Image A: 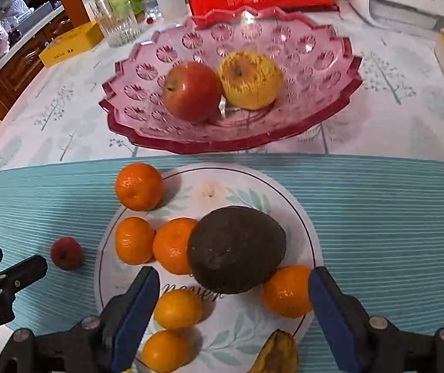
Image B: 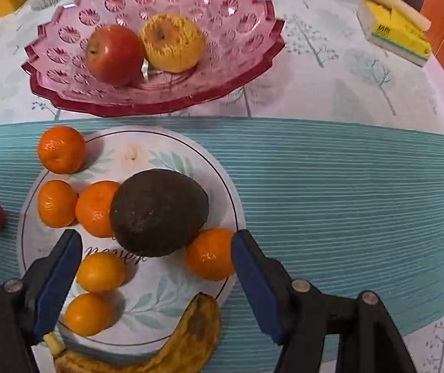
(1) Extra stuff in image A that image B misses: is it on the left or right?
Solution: Left.
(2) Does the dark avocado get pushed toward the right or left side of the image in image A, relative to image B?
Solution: Right.
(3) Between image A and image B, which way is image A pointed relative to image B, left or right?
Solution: Left.
